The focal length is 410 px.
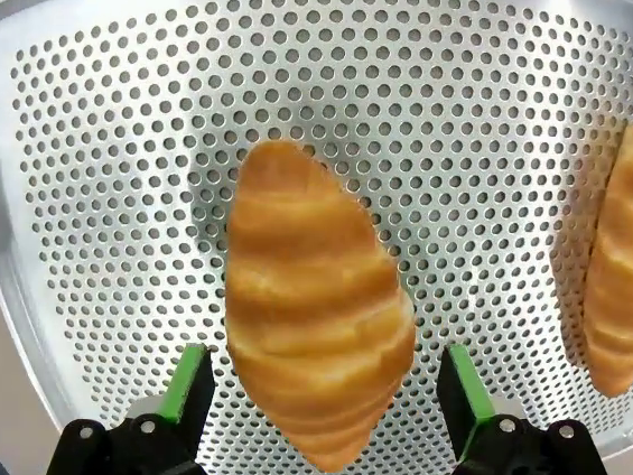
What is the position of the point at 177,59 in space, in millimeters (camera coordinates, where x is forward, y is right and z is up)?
(134, -51, 65)

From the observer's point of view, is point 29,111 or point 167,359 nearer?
point 29,111

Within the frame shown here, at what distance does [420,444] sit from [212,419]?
0.116 metres

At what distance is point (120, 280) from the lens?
16.4 cm

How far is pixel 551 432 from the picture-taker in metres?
0.079

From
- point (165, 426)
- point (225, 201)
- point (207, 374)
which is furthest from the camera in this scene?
point (225, 201)

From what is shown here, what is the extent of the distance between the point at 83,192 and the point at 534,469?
7.19 inches

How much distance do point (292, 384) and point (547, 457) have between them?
0.080 meters

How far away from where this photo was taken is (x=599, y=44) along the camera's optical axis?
0.435 feet

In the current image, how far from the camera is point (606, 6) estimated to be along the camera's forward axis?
0.412 feet

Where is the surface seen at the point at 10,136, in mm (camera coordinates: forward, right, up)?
(138, -134, 44)

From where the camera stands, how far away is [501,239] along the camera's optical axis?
16.2 cm

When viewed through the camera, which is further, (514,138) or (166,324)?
(166,324)

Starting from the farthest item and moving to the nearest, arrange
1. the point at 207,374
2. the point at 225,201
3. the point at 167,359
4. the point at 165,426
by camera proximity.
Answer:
the point at 167,359, the point at 225,201, the point at 207,374, the point at 165,426

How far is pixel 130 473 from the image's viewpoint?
0.081 m

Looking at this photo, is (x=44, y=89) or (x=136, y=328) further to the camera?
(x=136, y=328)

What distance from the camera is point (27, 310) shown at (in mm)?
167

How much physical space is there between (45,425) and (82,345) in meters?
0.091

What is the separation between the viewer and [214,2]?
12.8 cm

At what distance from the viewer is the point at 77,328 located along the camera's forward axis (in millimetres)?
171

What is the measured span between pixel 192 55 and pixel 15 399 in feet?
0.758

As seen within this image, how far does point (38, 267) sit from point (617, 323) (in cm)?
26.7

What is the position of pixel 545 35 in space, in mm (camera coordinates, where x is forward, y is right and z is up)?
(133, 93, 83)
